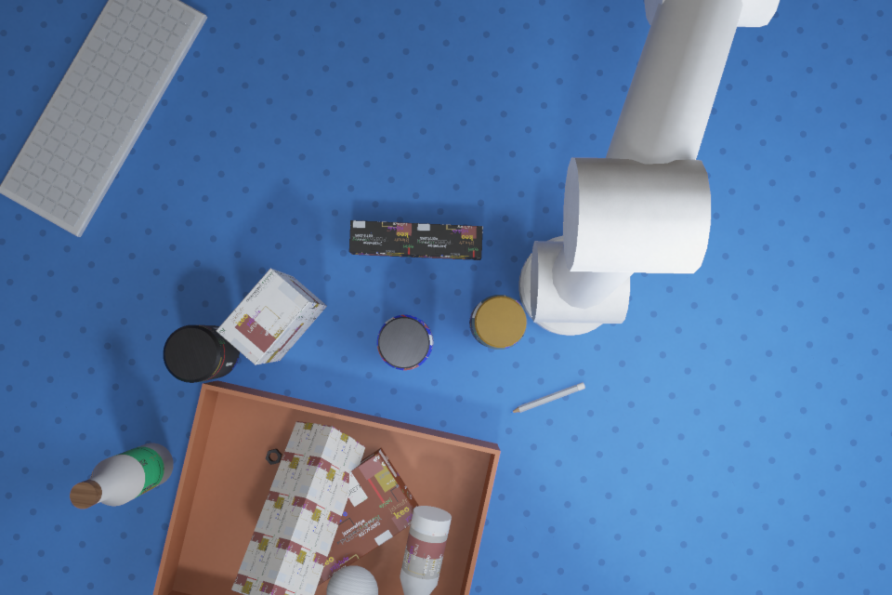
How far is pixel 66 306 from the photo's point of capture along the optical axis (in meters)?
1.226

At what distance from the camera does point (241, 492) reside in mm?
1212

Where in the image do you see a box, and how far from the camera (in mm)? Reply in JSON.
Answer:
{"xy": [271, 318], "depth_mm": 1066}

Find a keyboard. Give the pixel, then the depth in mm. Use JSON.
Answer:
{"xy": [100, 109], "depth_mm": 1219}

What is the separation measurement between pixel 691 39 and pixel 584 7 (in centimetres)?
46.4

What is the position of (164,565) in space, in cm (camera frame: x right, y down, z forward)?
(-36.6, 34.9, 113.9)

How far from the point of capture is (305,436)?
114.1 centimetres

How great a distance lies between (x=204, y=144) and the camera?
4.050 feet

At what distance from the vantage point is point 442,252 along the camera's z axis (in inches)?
46.70

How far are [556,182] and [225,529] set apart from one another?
667mm

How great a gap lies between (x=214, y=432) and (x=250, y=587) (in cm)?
23.9

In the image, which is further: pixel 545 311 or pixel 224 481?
pixel 224 481

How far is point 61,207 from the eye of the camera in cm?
121.4

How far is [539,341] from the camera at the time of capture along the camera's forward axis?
4.014 feet

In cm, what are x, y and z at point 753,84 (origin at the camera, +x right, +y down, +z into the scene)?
(43.4, -30.2, 123.8)

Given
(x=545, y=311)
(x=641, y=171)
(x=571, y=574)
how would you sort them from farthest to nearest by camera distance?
(x=571, y=574), (x=545, y=311), (x=641, y=171)

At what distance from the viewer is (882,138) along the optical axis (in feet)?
4.050

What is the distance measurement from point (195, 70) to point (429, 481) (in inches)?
26.19

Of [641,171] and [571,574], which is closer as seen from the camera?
[641,171]
